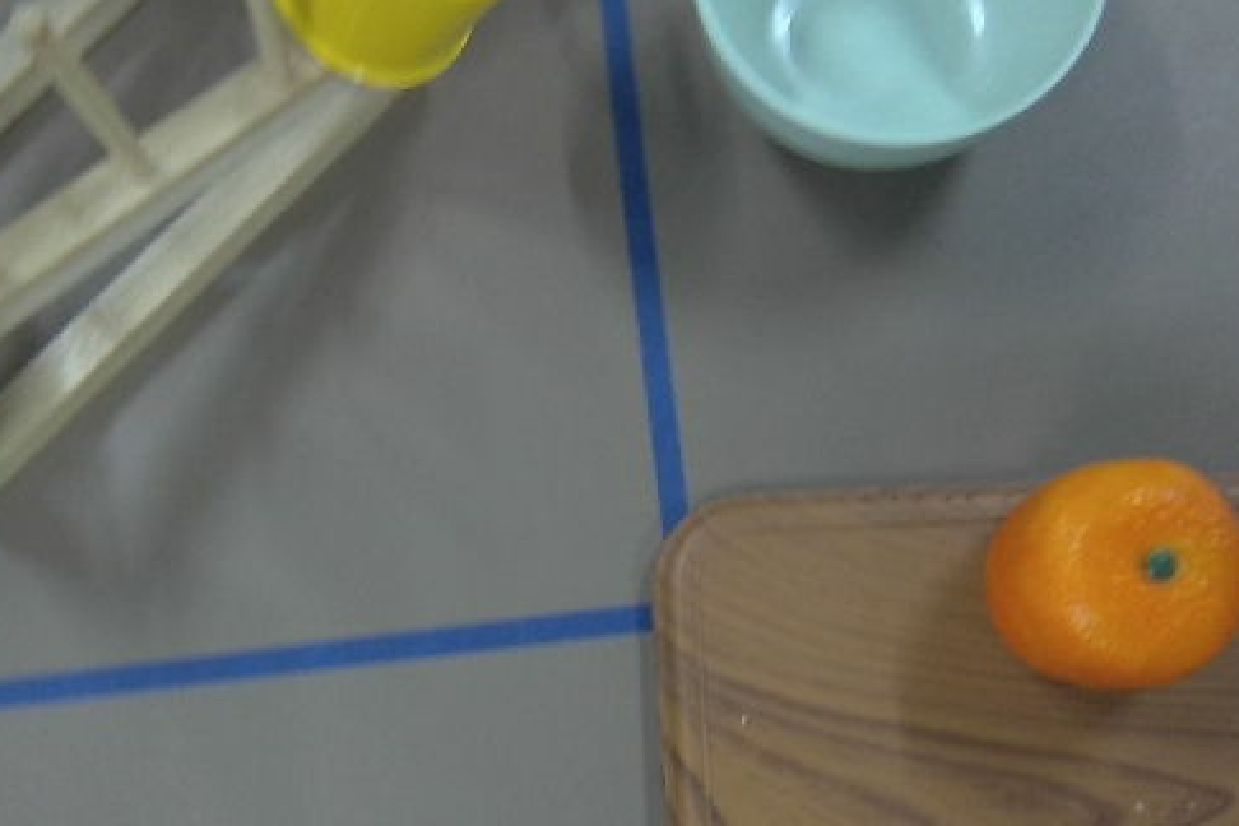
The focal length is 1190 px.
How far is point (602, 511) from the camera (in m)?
0.419
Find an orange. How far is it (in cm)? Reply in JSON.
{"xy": [1117, 572], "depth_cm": 35.1}
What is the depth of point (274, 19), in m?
0.363
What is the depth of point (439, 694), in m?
0.412
